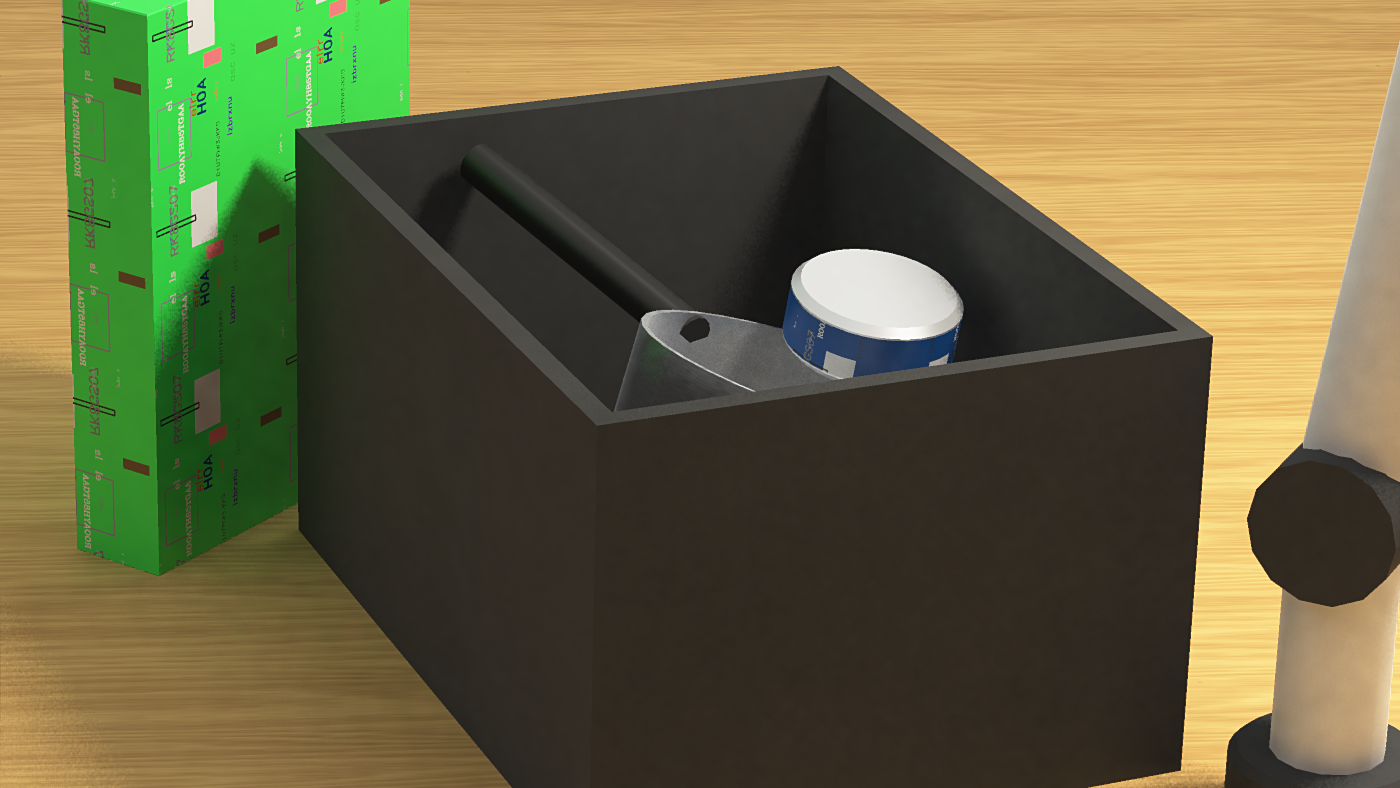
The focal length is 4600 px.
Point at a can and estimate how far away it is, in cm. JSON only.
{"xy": [870, 314], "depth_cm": 220.8}
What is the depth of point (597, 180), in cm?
236.5
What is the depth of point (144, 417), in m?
2.296
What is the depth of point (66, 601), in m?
2.297
